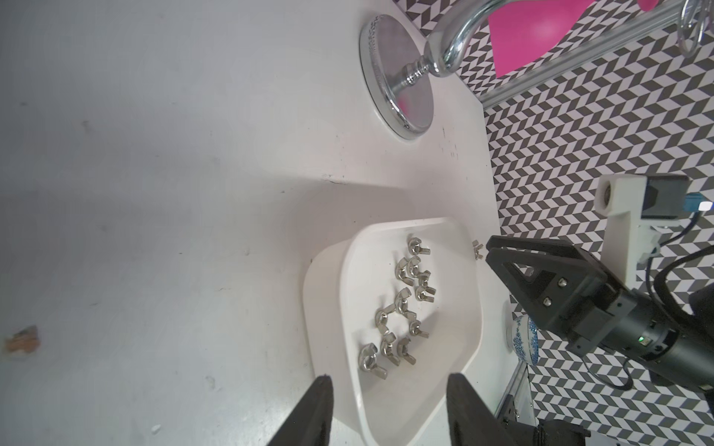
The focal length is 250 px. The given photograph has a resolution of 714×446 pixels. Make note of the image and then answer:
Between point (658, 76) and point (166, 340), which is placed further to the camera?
point (658, 76)

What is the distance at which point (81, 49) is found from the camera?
0.130 m

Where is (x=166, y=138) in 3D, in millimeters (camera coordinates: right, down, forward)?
(-127, -55, 152)

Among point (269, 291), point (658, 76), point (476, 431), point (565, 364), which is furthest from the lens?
point (565, 364)

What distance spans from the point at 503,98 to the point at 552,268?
664 millimetres

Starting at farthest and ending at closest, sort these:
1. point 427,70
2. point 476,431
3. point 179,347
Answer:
point 427,70, point 179,347, point 476,431

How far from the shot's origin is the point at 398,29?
34.9 centimetres

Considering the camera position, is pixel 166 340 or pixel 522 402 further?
pixel 522 402

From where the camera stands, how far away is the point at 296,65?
23.4 centimetres

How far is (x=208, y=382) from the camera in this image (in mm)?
153

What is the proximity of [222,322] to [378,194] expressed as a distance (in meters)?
0.202

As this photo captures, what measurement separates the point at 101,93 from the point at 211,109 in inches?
2.07

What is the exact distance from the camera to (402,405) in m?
0.226

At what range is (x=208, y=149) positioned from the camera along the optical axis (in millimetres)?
168

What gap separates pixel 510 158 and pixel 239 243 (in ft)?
2.523

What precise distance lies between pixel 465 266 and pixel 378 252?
0.135 metres

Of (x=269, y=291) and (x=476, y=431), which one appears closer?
(x=476, y=431)

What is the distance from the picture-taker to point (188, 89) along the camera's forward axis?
16.5cm

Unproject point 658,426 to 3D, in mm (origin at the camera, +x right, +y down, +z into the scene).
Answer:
(636, 401, 554)

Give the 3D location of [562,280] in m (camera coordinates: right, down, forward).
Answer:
(0.164, 0.036, 0.219)

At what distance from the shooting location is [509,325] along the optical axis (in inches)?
25.13

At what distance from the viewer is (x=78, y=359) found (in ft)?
0.381

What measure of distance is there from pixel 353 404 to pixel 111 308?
0.460 ft
